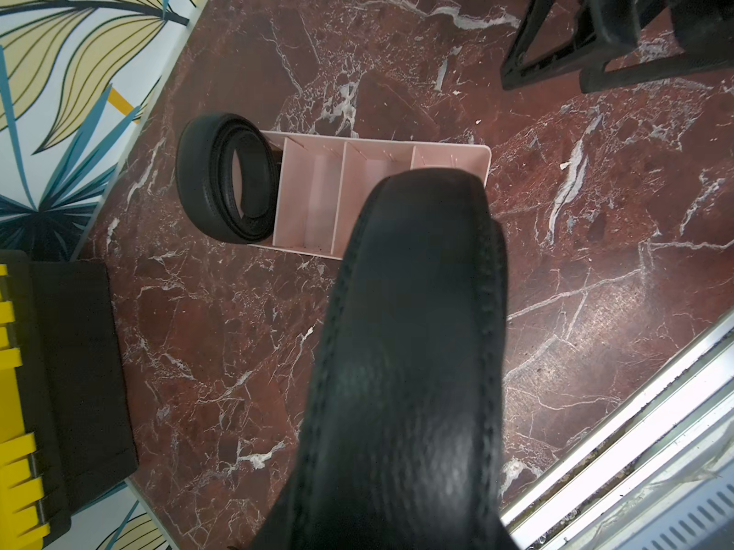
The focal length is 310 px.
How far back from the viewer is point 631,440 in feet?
1.007

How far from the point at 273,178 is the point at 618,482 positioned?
0.498m

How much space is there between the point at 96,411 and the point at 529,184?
669 mm

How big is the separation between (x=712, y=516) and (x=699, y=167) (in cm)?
32.0

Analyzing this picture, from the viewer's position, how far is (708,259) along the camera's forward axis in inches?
11.02

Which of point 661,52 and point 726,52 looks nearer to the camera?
point 726,52

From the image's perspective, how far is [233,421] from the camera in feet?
1.532

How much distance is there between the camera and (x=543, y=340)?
1.080 ft

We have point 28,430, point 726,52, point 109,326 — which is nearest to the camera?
point 726,52

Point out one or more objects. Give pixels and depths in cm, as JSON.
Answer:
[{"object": "pale pink storage roll", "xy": [314, 200], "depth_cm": 40.6}]

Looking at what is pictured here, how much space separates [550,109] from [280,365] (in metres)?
0.439

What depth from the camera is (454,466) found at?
4.6 cm

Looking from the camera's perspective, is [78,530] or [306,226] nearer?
[306,226]

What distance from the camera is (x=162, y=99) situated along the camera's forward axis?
0.479m

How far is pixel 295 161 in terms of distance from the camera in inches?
14.27

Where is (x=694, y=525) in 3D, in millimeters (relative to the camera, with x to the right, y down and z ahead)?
(327, 234, 291)

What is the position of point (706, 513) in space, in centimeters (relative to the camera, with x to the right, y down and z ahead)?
(33.6, 22.1, 28.7)

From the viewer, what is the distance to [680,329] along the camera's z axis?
0.290m
